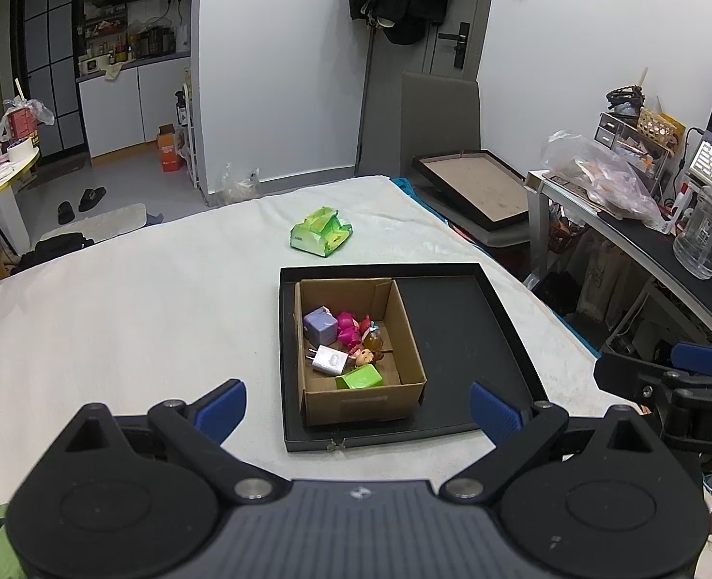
Input: Compute the depth of point (630, 338) in camera coordinates. Roughly is fine. Tell me briefly.
Output: The distance between the lens and point (630, 338) is 86 cm.
Input: Does the black shallow tray seen at (460, 333) appear deeper in the image than the brown cardboard box seen at (363, 400)? Yes or no?
Output: Yes.
Input: Which would the camera see as farther away: point (164, 22) or point (644, 233)? Answer in a sentence.
Output: Ranking point (164, 22) and point (644, 233) by depth, the farther comes out as point (164, 22).
Input: Estimate how far from the lens point (471, 210) is. Roughly is fine. Tell me briefly.
Output: In camera coordinates, point (471, 210) has a depth of 97 cm.
Input: Report the depth value at point (543, 191). Roughly is fine. Tell me briefly.
Output: Along the camera's viewing axis, point (543, 191) is 68 cm out.
Input: Estimate the true distance between the brown cardboard box seen at (363, 400) and point (471, 210). Roughly is fine. Answer in a sentence.
Output: In the real scene, the brown cardboard box seen at (363, 400) and point (471, 210) are separated by 72 cm, point to point.
Input: Checking: how far is point (577, 102) from my camera right now? Roughly is fine. Tell me briefly.
Output: The z-distance from the camera to point (577, 102) is 87 cm.
